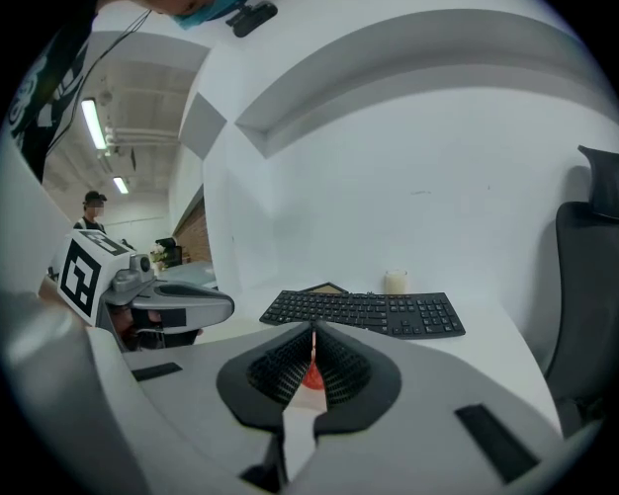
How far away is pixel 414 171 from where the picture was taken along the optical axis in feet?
1.026

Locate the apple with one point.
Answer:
(312, 376)

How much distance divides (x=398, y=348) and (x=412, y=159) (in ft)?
1.433

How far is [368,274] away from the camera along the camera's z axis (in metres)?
0.443

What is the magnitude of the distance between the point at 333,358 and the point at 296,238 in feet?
1.807

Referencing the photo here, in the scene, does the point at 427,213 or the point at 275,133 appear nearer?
the point at 427,213

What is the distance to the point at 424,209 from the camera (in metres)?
0.317

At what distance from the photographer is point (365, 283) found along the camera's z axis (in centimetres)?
45.4

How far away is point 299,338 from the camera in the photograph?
0.091m

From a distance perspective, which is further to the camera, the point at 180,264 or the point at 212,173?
the point at 180,264

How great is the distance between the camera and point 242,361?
0.053 metres

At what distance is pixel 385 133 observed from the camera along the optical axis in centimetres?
33.5

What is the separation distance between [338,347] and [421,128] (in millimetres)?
502

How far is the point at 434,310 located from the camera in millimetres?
248

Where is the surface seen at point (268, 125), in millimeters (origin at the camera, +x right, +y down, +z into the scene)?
(-200, -588, 591)

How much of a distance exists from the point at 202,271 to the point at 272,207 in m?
0.881

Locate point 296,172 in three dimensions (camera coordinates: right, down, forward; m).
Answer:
(-0.054, -0.301, 0.558)

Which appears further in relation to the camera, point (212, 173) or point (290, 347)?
point (212, 173)
